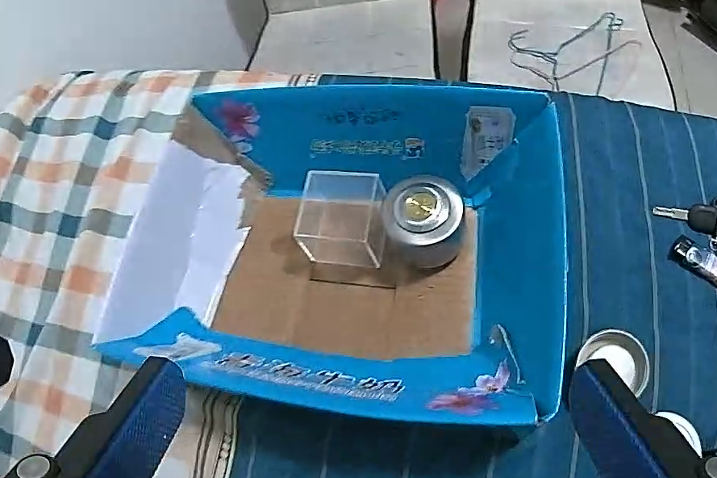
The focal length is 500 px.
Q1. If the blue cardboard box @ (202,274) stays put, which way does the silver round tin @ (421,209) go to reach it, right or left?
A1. left

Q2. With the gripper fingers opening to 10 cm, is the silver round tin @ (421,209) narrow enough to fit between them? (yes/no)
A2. Yes.

